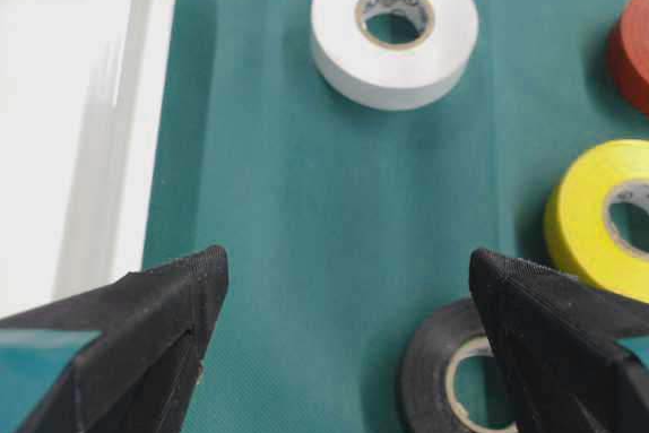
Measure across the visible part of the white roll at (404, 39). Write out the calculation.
Physical size ≈ 7.3 cm
Edges: (311, 39), (476, 39)
Size in the image = 476 - 311 = 165 px
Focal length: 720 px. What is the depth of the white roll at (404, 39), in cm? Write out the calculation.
Depth = focal length * physical size / size in the image = 720 * 7.3 / 165 = 31.9 cm
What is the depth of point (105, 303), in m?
0.12
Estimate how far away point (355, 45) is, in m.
0.32
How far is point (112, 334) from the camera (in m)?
0.11
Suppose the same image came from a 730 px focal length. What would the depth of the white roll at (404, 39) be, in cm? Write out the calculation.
Depth = focal length * physical size / size in the image = 730 * 7.3 / 165 = 32.3 cm
